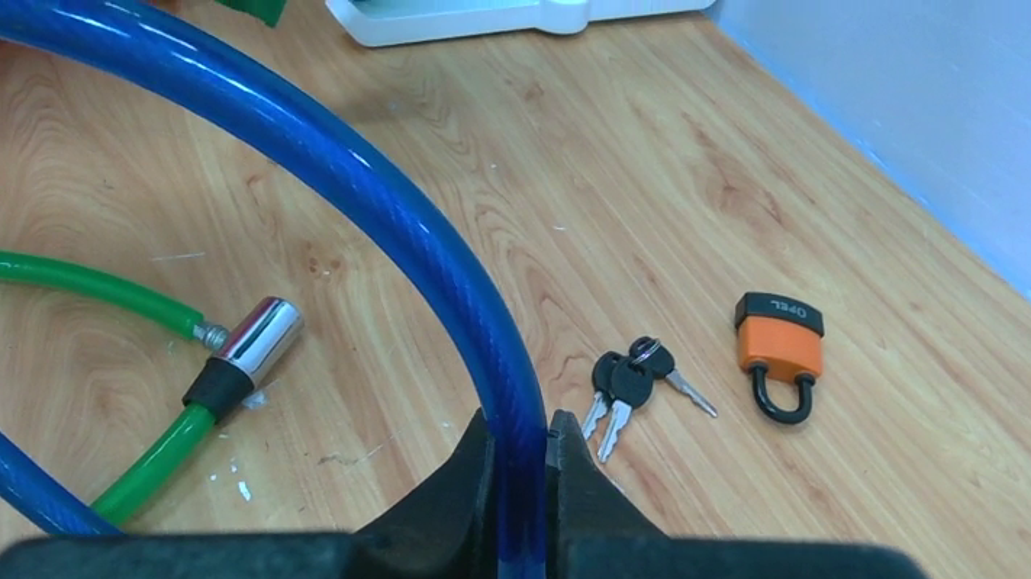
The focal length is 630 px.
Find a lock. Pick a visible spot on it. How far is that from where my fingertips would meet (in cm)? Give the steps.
Where the fingertips would meet: pixel (531, 427), depth ≈ 14.9 cm
Lock: pixel (777, 322), depth ≈ 33.1 cm
Forward = object depth − fingertip depth = 33.1 − 14.9 = 18.2 cm
Right of the fingertips ≈ 12.3 cm
Down from the fingertips ≈ -3.1 cm
Distance = √(forward² + right² + down²) = √(18.2² + 12.3² + (-3.1)²) = 22.2 cm
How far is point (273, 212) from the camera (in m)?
0.33
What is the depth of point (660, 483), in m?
0.28
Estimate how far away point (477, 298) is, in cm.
10.7
